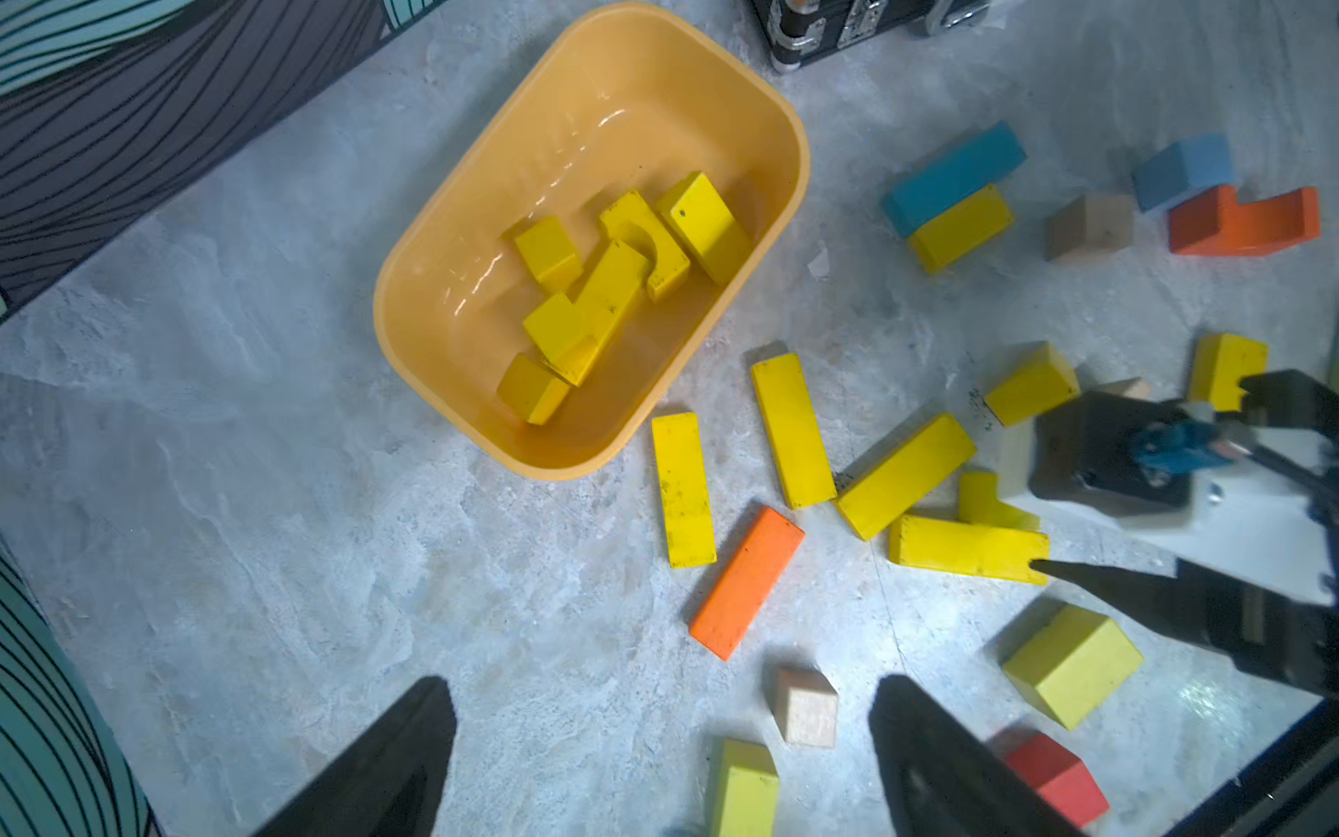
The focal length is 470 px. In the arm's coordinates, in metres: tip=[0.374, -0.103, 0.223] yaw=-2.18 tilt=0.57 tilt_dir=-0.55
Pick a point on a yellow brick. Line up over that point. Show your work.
Yellow brick: pixel (886, 492)
Going straight down, the gripper lands at: (674, 543)
Offset right in the picture ≈ 0.132 m
Offset up in the picture ≈ 0.029 m
Picture right, in the arm's axes = (cos(yaw), sin(yaw)) = (cos(-2.18), sin(-2.18)) = (-0.572, -0.820)
Picture up, in the arm's axes = (-sin(yaw), cos(yaw)) = (0.820, -0.572)
Move = offset right × picture right + offset up × picture up = 0.132 × (-0.572, -0.820) + 0.029 × (0.820, -0.572) = (-0.052, -0.125) m
Goal = tip + move = (0.374, -0.103) + (-0.052, -0.125) = (0.322, -0.228) m
Length of the move = √((-0.052)² + (-0.125)²) = 0.135 m
Already lined up (within 0.02 m)? 0.135 ≥ 0.02, so no
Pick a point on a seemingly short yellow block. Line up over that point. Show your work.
Seemingly short yellow block: pixel (690, 536)
Going straight down, the gripper lands at: (674, 543)
Offset right in the picture ≈ 0.009 m
Offset up in the picture ≈ 0.004 m
Picture right, in the arm's axes = (cos(yaw), sin(yaw)) = (cos(-2.18), sin(-2.18)) = (-0.572, -0.820)
Picture up, in the arm's axes = (-sin(yaw), cos(yaw)) = (0.820, -0.572)
Move = offset right × picture right + offset up × picture up = 0.009 × (-0.572, -0.820) + 0.004 × (0.820, -0.572) = (-0.002, -0.010) m
Goal = tip + move = (0.374, -0.103) + (-0.002, -0.010) = (0.372, -0.113) m
Length of the move = √((-0.002)² + (-0.010)²) = 0.010 m
Already lined up (within 0.02 m)? 0.010 < 0.02, so yes
